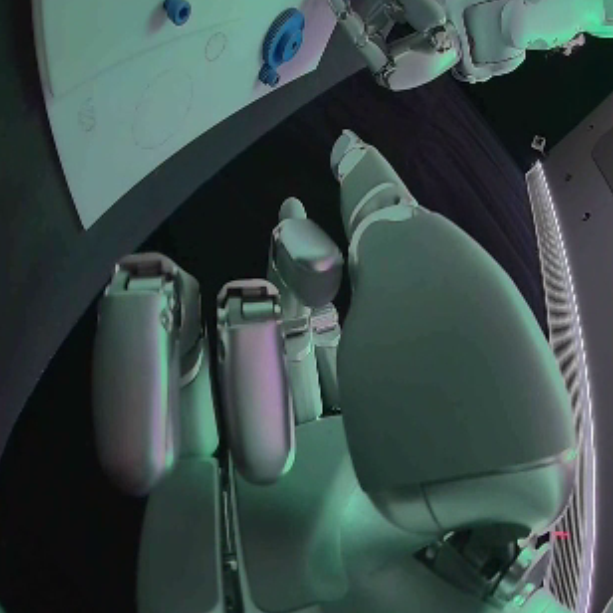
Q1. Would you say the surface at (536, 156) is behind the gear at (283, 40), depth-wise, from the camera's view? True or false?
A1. True

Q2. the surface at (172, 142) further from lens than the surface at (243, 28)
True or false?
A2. True

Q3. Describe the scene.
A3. A robot hand with smooth, pale fingers fills much of the view, with another robot hand at the top right. At the top left is a white board with faint outlines drawn on it and blue gear-like parts. The background is mostly dark, and a bright ribbed strip runs along the right side.

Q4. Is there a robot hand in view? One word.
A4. Yes

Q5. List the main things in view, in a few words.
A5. Robot hands, white board, blue gear-like parts

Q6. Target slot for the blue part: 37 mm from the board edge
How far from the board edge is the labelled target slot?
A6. 37 mm

